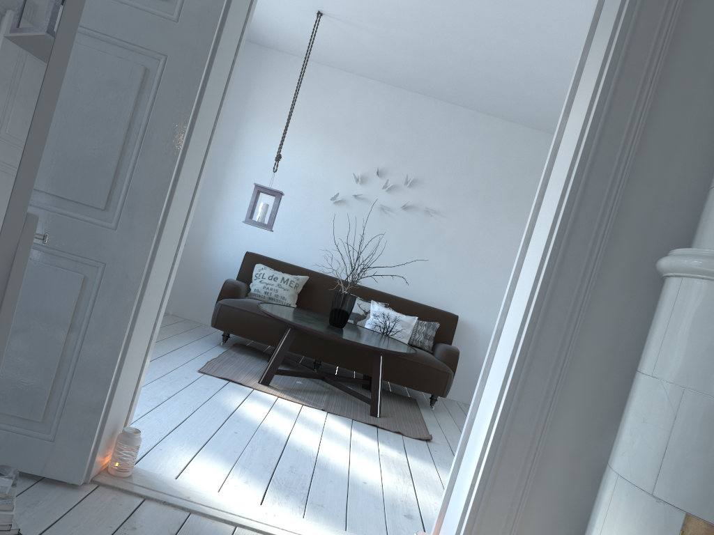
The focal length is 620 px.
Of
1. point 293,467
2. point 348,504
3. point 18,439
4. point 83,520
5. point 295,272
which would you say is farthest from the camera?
point 295,272

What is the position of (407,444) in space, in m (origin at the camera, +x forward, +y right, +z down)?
(3.97, 0.32, 1.07)

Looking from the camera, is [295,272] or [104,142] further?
[295,272]

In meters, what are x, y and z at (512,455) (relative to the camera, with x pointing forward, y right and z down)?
(2.12, 0.53, 0.61)

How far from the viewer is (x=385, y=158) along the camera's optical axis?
20.1 ft

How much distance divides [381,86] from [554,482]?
474 centimetres

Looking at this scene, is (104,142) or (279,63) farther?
(279,63)

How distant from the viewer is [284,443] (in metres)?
3.25

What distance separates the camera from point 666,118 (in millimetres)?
2147

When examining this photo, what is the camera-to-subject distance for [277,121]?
6.12 meters

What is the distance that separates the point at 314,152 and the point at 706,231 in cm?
462

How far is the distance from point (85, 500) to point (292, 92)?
4.82 meters

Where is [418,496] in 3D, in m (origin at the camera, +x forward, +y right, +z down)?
(3.07, 0.31, 1.08)

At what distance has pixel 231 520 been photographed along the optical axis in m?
2.20

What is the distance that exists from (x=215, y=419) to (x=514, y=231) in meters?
3.86

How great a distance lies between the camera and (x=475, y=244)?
20.1 ft

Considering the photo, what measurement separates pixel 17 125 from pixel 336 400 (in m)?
3.45

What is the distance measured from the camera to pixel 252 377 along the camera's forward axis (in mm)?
4485

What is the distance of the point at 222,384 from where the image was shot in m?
4.06

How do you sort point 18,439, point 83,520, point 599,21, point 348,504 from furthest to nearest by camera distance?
point 348,504, point 599,21, point 18,439, point 83,520

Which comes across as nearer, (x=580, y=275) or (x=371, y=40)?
(x=580, y=275)

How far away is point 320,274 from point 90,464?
3.88 meters

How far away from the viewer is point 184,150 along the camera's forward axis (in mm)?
2145
